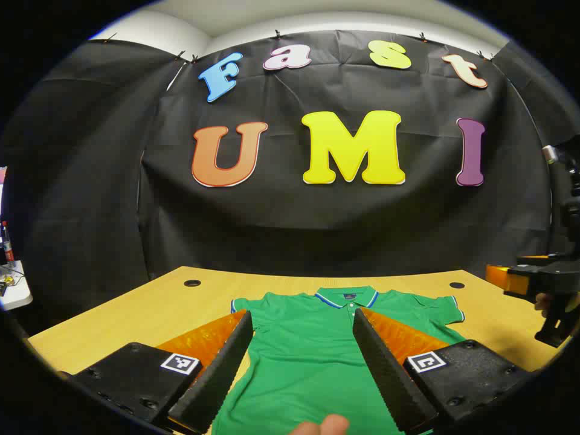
What is the distance between the camera and the pale wooden table at column 158, row 302?
Around 367mm
What is the distance between the camera and the spot at column 282, row 152?
Around 659mm
What is the distance between the camera and the blue-and-white trimmed collar at column 329, row 299?
Around 410mm
What is the distance between the camera and the spot at column 181, row 267?
Around 630mm
What is the distance between the camera and the spot at column 255, row 321?
Around 334mm
What is the distance between the camera and the spot at column 347, row 183?
Around 604mm
